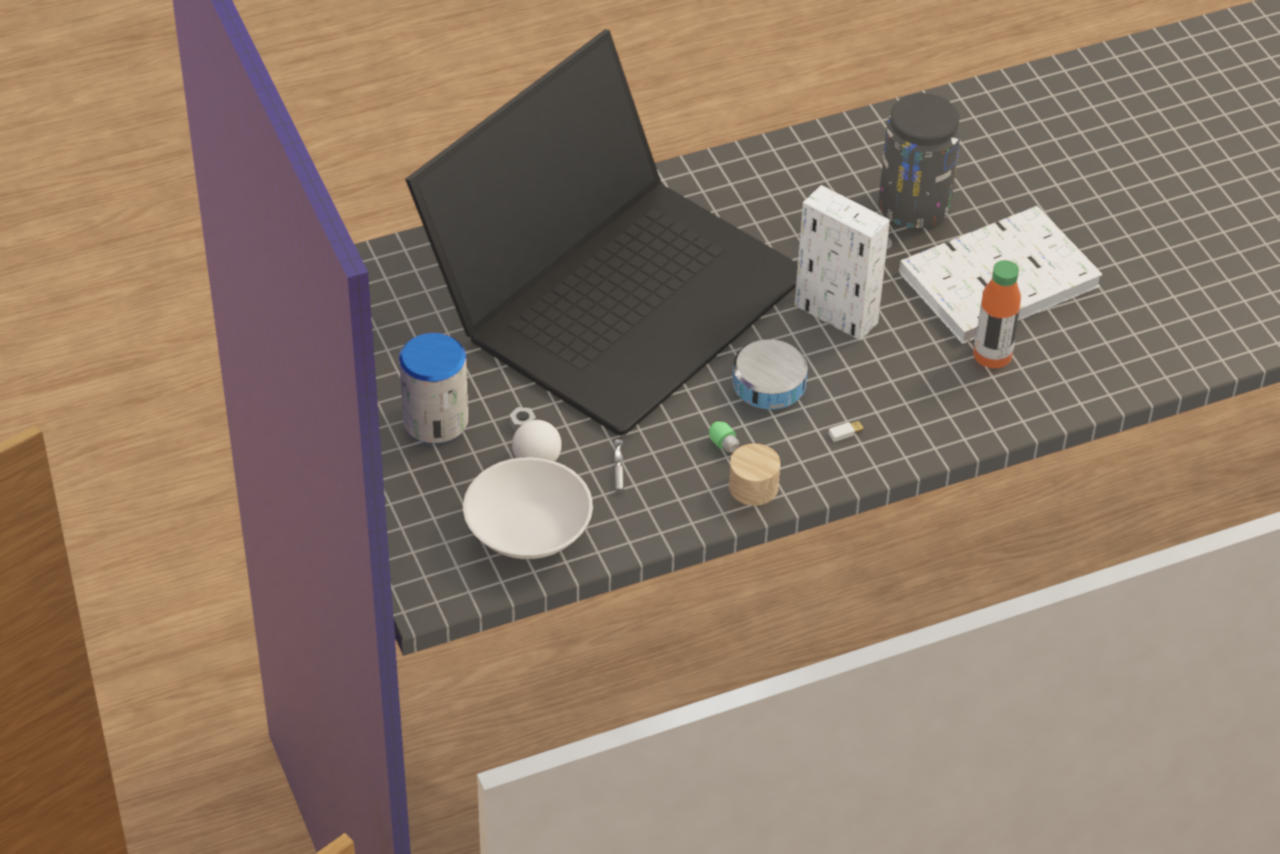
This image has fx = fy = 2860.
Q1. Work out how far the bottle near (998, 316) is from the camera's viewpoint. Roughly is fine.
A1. 3.3 metres

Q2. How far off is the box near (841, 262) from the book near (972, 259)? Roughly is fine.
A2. 0.2 metres

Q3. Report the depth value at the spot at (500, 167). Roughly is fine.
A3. 3.3 metres

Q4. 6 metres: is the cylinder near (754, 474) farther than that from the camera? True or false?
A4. false

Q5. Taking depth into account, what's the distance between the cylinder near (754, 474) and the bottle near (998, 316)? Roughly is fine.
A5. 0.4 metres

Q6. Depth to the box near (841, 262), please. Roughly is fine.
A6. 3.3 metres

